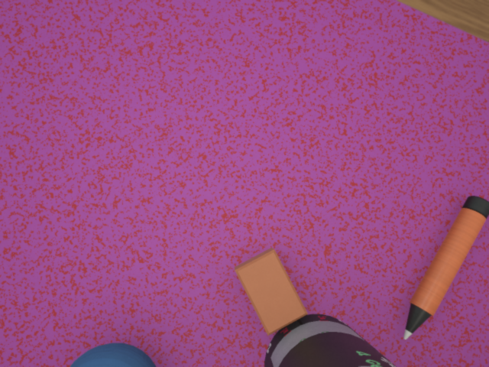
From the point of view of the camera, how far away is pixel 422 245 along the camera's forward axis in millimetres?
267

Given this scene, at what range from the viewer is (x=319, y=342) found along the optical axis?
0.656 ft

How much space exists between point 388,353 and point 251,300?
9.9 cm

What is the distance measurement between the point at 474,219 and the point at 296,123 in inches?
5.07

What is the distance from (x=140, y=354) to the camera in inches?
8.86

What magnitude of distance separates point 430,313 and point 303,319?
7.9 centimetres

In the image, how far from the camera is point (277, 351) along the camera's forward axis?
0.23 metres

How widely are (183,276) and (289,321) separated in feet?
0.24

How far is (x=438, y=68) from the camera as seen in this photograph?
280 millimetres

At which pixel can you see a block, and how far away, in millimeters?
(270, 290), 241 millimeters

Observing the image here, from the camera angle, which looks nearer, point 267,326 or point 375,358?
point 375,358

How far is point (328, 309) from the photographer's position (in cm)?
26.1

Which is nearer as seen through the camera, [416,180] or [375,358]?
[375,358]

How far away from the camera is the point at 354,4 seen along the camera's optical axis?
0.28 metres

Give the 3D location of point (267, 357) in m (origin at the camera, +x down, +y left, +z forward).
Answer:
(0.106, -0.014, 0.244)

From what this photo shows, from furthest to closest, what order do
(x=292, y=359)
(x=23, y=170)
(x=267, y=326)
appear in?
(x=23, y=170) → (x=267, y=326) → (x=292, y=359)

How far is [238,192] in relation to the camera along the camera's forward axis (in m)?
0.27

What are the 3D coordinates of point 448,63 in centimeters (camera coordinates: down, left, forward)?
(-8.4, -14.3, 28.1)
